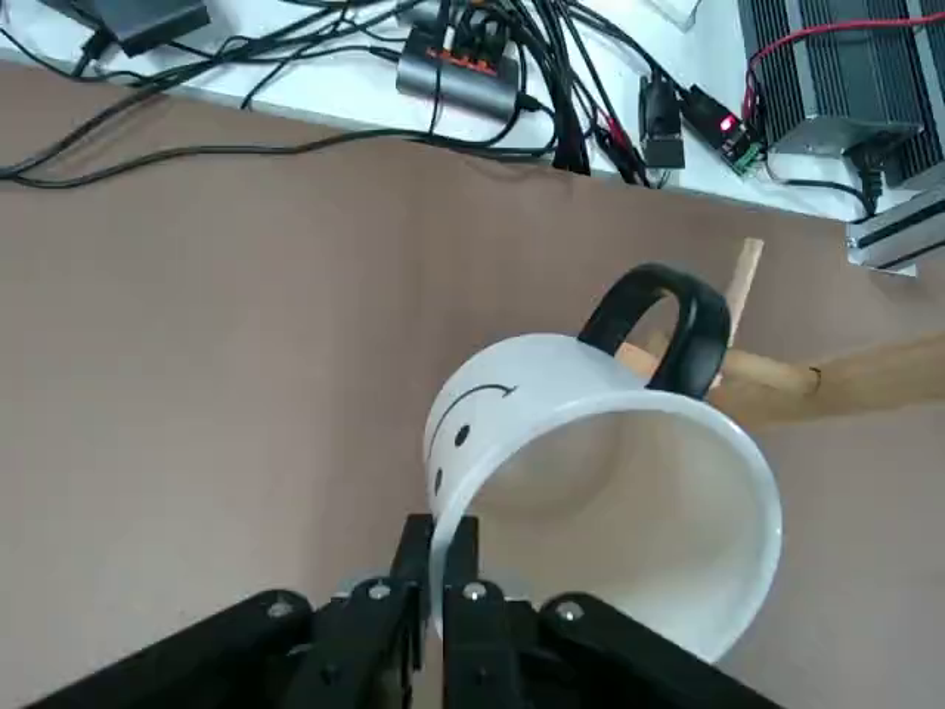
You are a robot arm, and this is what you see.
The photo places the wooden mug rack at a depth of 23.3 cm.
